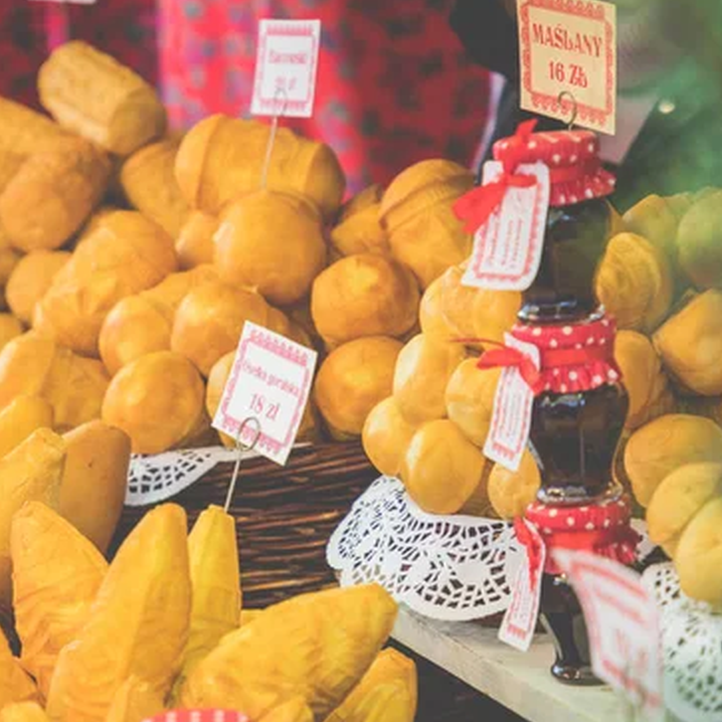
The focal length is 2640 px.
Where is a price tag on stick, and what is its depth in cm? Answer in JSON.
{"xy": [267, 390], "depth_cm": 175.1}
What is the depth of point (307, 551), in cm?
184.7
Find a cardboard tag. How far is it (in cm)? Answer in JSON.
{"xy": [619, 625], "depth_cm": 133.6}
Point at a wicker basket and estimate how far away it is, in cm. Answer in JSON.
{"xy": [281, 516], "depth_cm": 185.0}
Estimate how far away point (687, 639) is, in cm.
141.0
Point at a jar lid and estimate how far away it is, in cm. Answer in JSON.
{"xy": [559, 162], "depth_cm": 148.4}
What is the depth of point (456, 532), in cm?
166.5
